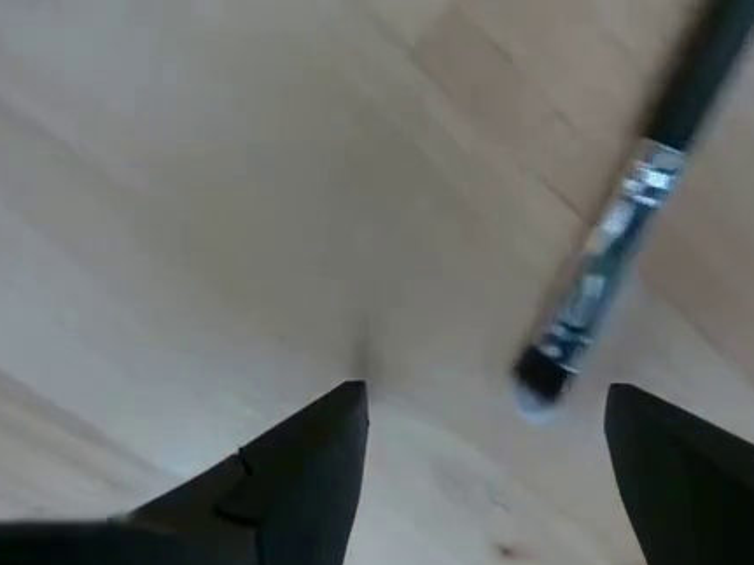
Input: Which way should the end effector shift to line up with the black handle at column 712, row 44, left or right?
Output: right
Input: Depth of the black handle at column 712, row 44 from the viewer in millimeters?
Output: 86 millimetres
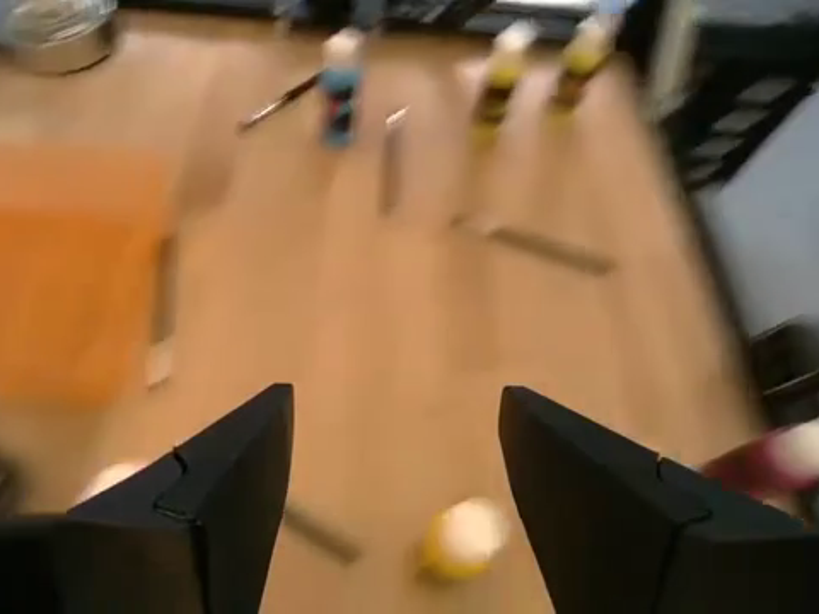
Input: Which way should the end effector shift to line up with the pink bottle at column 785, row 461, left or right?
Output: right
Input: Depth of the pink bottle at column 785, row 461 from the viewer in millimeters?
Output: 310 millimetres
